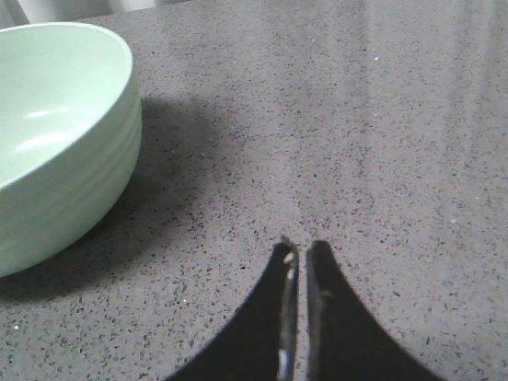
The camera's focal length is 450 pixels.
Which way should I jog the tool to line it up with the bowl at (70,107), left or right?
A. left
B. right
A. left
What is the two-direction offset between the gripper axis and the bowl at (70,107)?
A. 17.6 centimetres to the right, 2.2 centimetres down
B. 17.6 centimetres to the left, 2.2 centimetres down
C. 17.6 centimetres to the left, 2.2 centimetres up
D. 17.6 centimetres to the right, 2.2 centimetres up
B. 17.6 centimetres to the left, 2.2 centimetres down
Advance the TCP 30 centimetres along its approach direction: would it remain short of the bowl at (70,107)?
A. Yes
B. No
B. No
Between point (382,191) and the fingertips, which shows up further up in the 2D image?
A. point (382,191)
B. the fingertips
A. point (382,191)
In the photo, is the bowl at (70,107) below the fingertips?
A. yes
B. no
B. no
